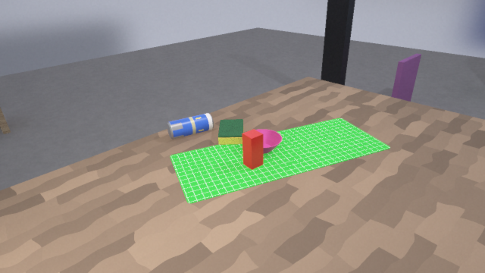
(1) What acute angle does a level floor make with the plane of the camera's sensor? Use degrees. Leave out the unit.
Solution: 62
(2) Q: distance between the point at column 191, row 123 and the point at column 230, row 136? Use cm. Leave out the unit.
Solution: 13
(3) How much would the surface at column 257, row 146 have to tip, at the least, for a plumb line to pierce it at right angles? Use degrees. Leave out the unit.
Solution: 90
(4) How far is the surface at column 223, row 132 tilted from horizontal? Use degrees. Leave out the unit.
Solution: 1
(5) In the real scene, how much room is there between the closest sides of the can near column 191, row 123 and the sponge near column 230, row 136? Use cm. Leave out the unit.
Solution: 2
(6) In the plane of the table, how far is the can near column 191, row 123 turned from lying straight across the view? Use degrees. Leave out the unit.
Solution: 27
